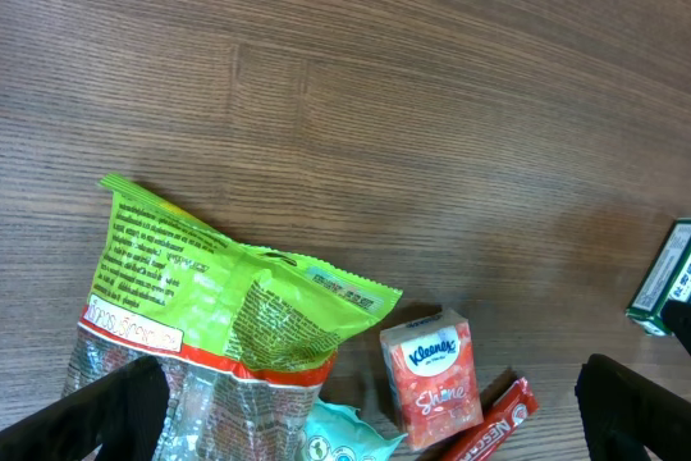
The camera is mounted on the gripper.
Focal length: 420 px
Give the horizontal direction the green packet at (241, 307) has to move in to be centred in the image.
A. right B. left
A
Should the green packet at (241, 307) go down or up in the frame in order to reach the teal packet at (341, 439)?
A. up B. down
B
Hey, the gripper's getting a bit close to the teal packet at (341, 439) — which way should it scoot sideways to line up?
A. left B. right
A
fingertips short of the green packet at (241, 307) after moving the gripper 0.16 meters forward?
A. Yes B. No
B
